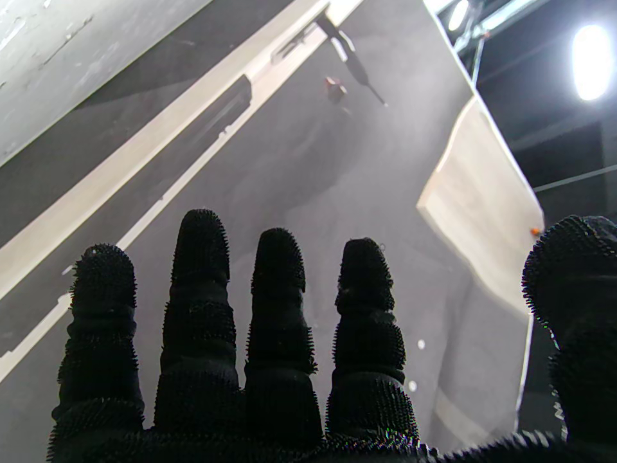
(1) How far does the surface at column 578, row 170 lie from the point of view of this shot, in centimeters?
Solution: 293
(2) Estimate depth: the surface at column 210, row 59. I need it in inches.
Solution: 23
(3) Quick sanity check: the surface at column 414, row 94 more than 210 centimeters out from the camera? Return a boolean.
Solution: False
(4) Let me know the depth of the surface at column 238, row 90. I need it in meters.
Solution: 0.60
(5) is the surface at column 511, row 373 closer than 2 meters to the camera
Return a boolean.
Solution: True
